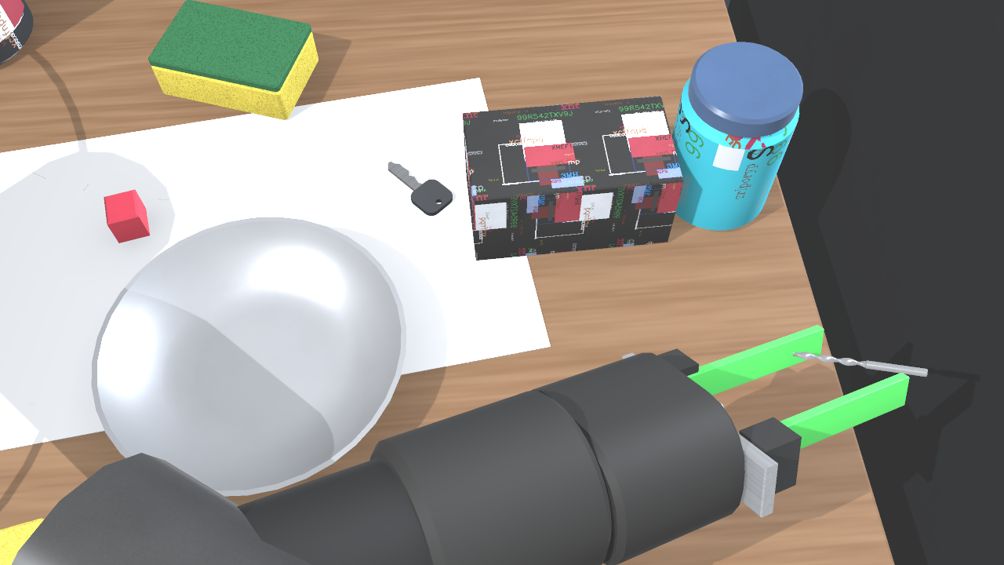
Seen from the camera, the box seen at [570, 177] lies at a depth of 533 mm.
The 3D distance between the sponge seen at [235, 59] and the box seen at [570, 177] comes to 253 mm.
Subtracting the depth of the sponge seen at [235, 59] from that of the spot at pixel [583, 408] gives -299 mm.
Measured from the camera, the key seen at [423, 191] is 604 mm away.
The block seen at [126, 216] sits 570 mm from the camera.
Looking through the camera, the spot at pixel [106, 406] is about 498 mm away.
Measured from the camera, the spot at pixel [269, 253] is 564 mm away.
